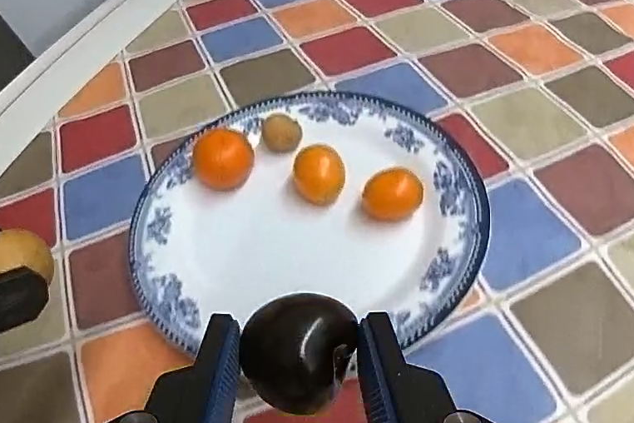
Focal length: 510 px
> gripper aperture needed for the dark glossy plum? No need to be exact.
about 3cm
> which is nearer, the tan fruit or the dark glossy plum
the dark glossy plum
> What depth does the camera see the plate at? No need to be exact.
about 30cm
